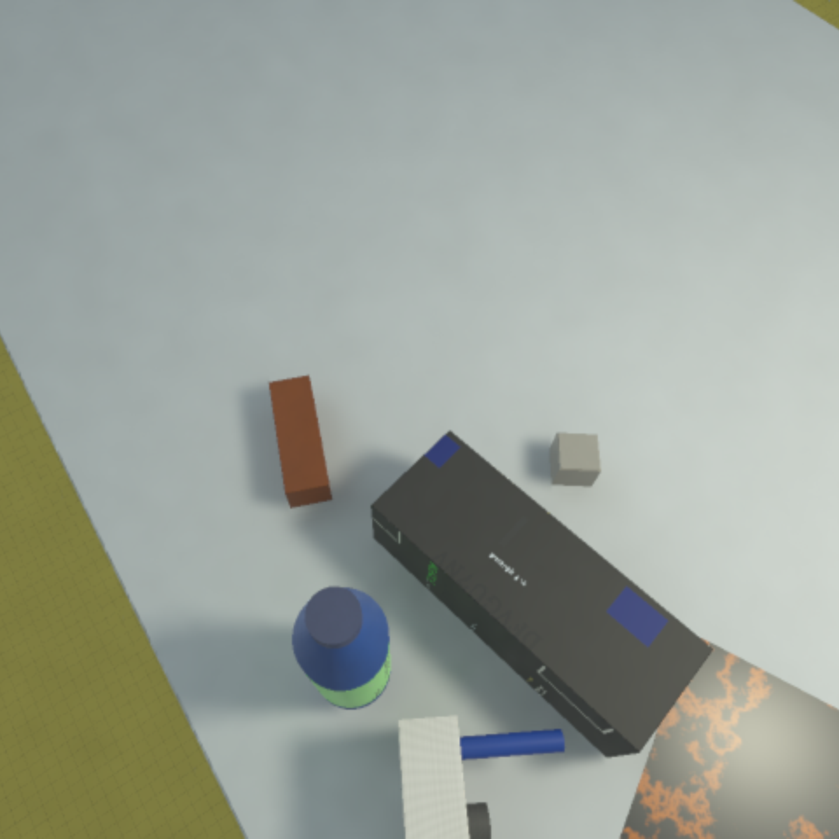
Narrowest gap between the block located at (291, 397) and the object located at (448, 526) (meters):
0.049
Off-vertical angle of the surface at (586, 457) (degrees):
90
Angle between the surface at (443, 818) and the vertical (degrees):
90
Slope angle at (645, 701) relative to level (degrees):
0
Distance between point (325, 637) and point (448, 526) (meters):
0.163
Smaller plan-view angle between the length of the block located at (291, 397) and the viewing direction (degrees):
16
